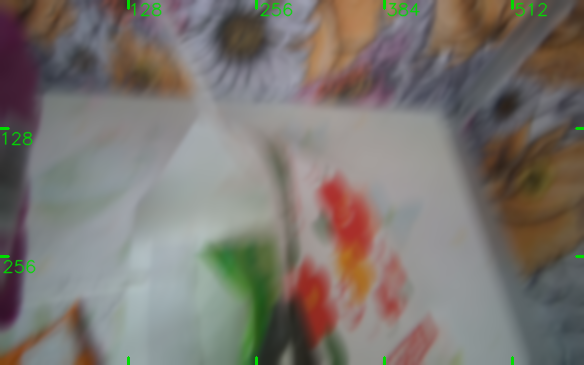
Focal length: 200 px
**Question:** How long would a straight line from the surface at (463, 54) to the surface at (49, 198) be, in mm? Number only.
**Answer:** 931

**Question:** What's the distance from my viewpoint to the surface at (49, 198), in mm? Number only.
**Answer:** 417

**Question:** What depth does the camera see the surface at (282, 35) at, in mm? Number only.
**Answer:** 455

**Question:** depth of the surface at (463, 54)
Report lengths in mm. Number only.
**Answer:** 457

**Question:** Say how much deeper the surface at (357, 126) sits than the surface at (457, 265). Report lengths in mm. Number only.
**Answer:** 160

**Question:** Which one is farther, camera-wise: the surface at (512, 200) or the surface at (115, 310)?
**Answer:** surface at (512, 200)

